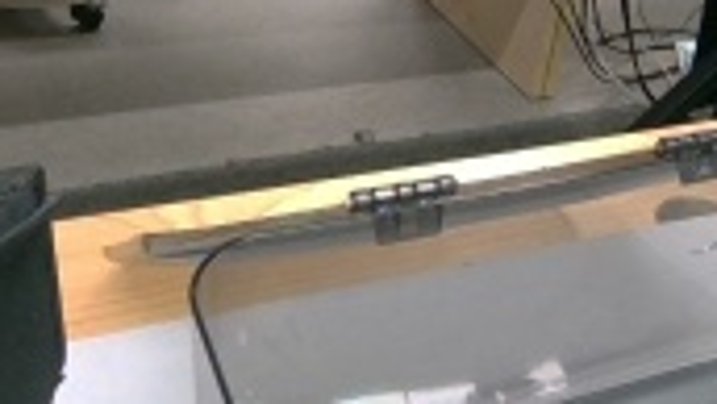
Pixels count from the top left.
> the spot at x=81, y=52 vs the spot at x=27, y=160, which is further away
spot at x=81, y=52
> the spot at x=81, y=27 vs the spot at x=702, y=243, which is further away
spot at x=81, y=27
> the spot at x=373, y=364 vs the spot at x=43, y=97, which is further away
spot at x=43, y=97
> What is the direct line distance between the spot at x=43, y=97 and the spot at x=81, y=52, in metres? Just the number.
0.18
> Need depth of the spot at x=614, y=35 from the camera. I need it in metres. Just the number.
1.82
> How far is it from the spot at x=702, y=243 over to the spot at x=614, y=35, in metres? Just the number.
1.61
